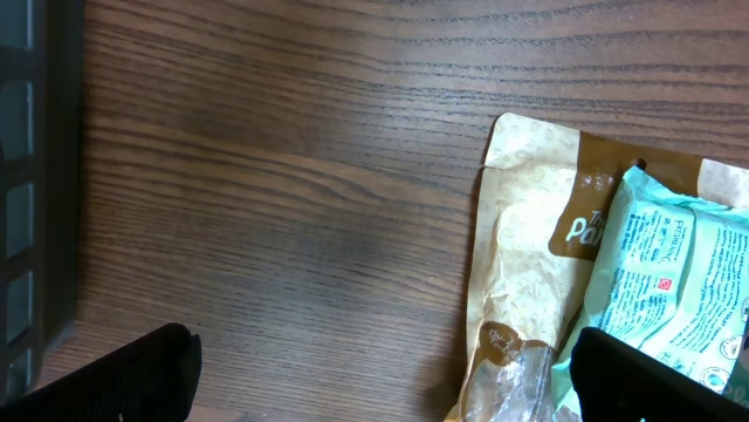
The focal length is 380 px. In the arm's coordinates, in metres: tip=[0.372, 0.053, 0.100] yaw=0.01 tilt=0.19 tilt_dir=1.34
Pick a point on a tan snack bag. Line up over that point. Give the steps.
Tan snack bag: pixel (555, 169)
Going straight down, the gripper lands at: (364, 222)
Error right in the image ≈ 0.094 m
Error up in the image ≈ 0.029 m
Image right, in the arm's axes = (cos(yaw), sin(yaw)) = (cos(0.01), sin(0.01)) = (1.000, 0.010)
Image up, in the arm's axes = (-sin(yaw), cos(yaw)) = (-0.010, 1.000)
Move = error right * image right + error up * image up = 0.094 * (1.000, 0.010) + 0.029 * (-0.010, 1.000) = (0.094, 0.030) m
New position = tip + move = (0.372, 0.053) + (0.094, 0.030) = (0.466, 0.083) m
Length of the move = sqrt(0.094^2 + 0.030^2) = 0.099 m
Lined up already (within 0.02 m)? 0.099 >= 0.02, so no
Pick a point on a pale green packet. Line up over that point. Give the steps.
Pale green packet: pixel (667, 293)
Going straight down, the gripper lands at: (364, 222)
Error right in the image ≈ 0.140 m
Error up in the image ≈ -0.023 m
Image right, in the arm's axes = (cos(yaw), sin(yaw)) = (cos(0.01), sin(0.01)) = (1.000, 0.010)
Image up, in the arm's axes = (-sin(yaw), cos(yaw)) = (-0.010, 1.000)
Move = error right * image right + error up * image up = 0.140 * (1.000, 0.010) + (-0.023) * (-0.010, 1.000) = (0.140, -0.022) m
New position = tip + move = (0.372, 0.053) + (0.140, -0.022) = (0.512, 0.031) m
Length of the move = sqrt(0.140^2 + (-0.022)^2) = 0.142 m
Lined up already (within 0.02 m)? 0.142 >= 0.02, so no
